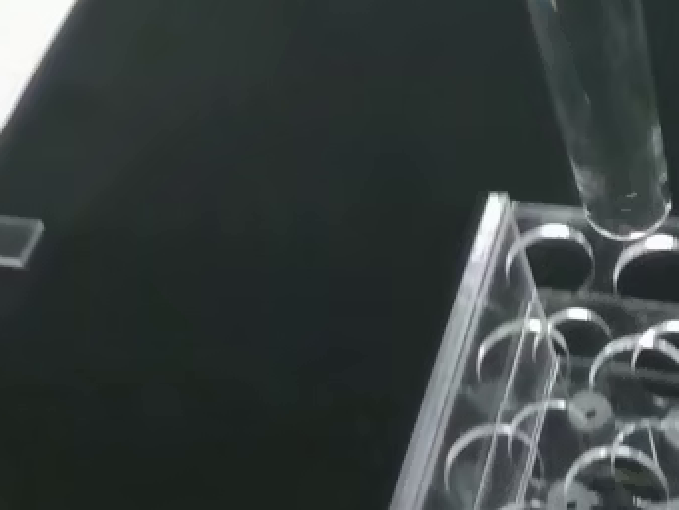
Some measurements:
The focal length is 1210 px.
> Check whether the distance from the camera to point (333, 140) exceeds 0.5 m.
No
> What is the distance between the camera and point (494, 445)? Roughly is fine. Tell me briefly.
Roughly 0.29 m from the viewpoint.
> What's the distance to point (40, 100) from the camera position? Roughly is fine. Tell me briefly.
Roughly 0.46 m from the viewpoint.
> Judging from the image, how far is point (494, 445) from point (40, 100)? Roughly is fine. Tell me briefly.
Estimated: 0.25 m.
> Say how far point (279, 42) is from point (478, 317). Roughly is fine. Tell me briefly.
About 0.20 m, straight-line.
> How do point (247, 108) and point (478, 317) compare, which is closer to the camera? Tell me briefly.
The closer one is point (478, 317).
